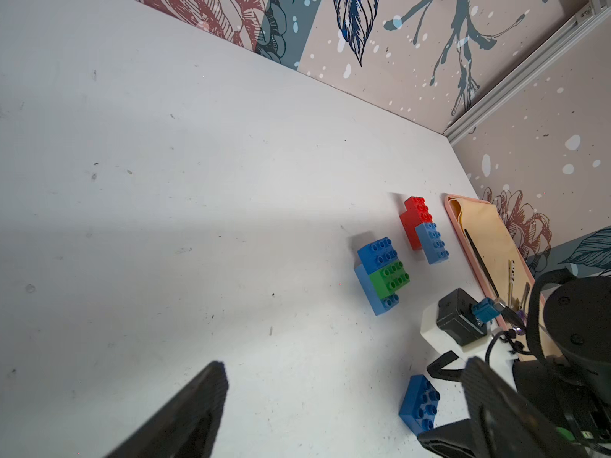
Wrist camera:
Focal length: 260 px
Turning the picture 90 degrees anticlockwise into portrait, which half would hold the blue brick @ column 418, row 409, the top or bottom?
Answer: top
If pixel rows were numbered from the bottom of the photo upward, which of the green brick @ column 388, row 279 or the blue brick @ column 418, row 409 would sit on a lower-numbered row?
Answer: the blue brick
